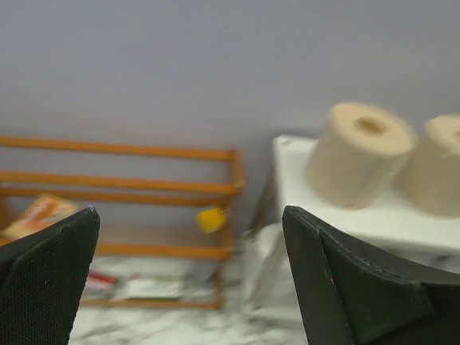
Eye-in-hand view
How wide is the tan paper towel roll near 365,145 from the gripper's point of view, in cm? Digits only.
10.6

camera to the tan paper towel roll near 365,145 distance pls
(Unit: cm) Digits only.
37.9

